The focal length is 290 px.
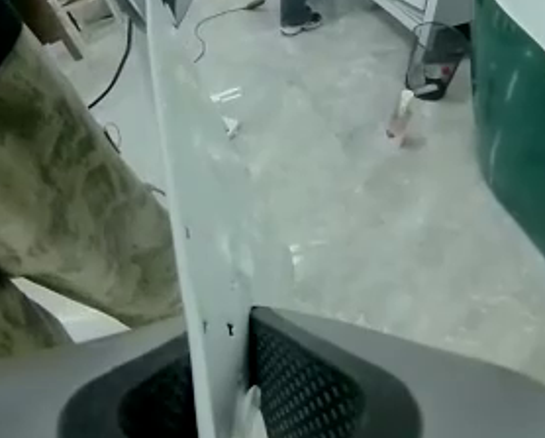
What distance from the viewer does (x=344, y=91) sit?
4.151ft

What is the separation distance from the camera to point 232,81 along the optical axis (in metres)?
1.37

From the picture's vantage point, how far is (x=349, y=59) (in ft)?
4.41

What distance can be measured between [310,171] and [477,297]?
724 mm

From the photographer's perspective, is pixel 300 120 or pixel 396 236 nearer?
pixel 396 236

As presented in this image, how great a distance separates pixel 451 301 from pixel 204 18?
6.708 ft

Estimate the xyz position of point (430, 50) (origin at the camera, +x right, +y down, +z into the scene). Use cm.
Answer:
(69.5, -69.4, 107.1)

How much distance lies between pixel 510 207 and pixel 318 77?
98.7 centimetres

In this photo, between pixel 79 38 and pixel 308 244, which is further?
pixel 79 38

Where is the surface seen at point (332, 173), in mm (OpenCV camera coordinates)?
(228, -167, 1108)

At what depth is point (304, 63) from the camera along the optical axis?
1.36m

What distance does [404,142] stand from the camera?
1124 millimetres

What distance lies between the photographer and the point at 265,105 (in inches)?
50.39

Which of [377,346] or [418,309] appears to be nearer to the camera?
[377,346]

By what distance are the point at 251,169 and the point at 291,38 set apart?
89.1 cm

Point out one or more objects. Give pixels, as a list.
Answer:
- mat (179, 165)

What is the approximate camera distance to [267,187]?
1.11 m

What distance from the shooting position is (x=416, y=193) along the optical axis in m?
1.04
